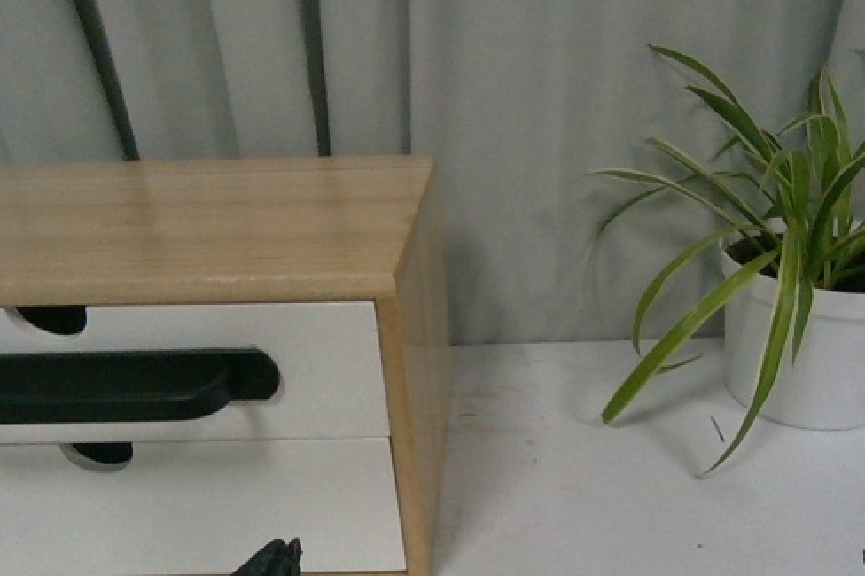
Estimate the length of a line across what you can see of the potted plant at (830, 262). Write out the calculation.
True size ≈ 27.5 cm
Opposite edges: (829, 427), (832, 78)
Size in pixels = sqrt((832 - 829)^2 + (427 - 78)^2) = 349 px
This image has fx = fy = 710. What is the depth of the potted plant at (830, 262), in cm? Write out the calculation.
Distance from the camera = focal length * true size / size in pixels = 710 * 27.5 / 349 = 55.9 cm
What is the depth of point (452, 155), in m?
0.589
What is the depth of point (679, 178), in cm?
60.0
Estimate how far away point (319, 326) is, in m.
0.336
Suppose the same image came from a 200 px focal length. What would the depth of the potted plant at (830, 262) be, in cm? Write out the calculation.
Distance from the camera = focal length * true size / size in pixels = 200 * 27.5 / 349 = 15.8 cm
